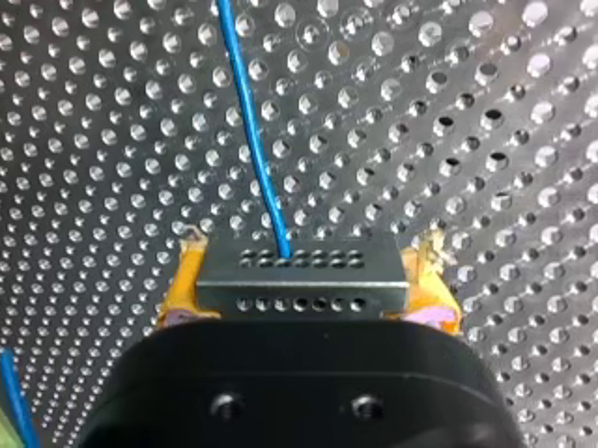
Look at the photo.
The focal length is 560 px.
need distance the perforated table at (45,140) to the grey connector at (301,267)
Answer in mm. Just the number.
269
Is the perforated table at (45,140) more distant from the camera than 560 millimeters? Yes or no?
no
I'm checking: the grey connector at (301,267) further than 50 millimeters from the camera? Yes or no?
yes
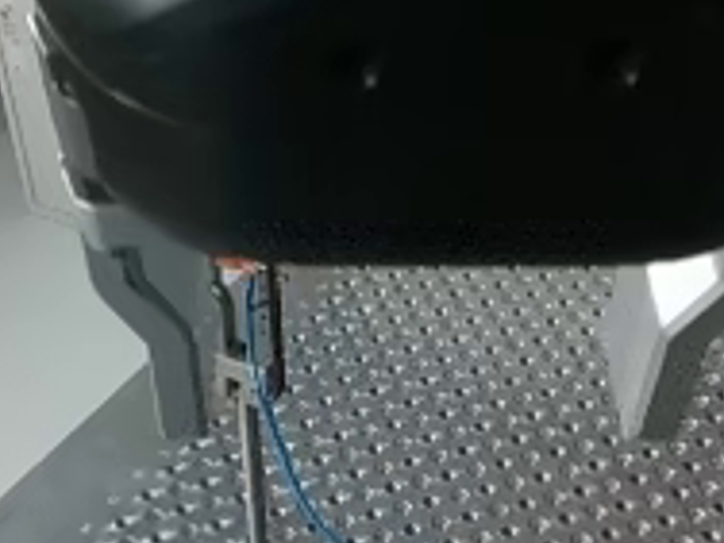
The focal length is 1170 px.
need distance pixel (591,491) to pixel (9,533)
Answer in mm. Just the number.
274
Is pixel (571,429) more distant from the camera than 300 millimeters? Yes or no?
yes
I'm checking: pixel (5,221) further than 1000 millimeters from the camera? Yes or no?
yes
